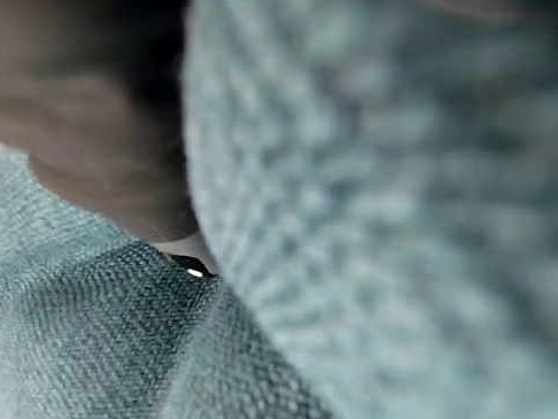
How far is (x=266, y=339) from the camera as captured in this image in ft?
0.210

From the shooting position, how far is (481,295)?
0.039 metres

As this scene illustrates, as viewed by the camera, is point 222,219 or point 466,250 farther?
point 222,219

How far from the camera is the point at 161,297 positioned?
0.084m

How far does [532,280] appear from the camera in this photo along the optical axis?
0.036m

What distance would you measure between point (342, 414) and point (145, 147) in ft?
0.166

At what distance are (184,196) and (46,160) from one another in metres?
0.025

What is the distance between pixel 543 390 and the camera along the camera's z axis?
3.7cm

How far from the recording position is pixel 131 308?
7.5 centimetres

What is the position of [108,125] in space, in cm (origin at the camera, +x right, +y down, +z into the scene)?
(-2.5, -1.2, 5.2)

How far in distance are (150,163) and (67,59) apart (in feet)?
0.068

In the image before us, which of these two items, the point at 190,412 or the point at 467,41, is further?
the point at 190,412

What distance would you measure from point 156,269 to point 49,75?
5.3 centimetres

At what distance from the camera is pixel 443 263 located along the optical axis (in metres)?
0.040

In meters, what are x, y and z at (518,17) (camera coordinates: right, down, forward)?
(0.021, -0.017, 0.035)

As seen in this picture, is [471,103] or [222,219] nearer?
[471,103]

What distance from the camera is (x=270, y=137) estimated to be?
45mm

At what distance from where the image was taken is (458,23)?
3.7 centimetres

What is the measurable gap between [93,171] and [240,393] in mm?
45

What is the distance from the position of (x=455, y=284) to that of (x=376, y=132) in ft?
0.059

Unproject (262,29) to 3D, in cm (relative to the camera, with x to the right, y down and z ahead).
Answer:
(-0.2, -2.0, 4.1)
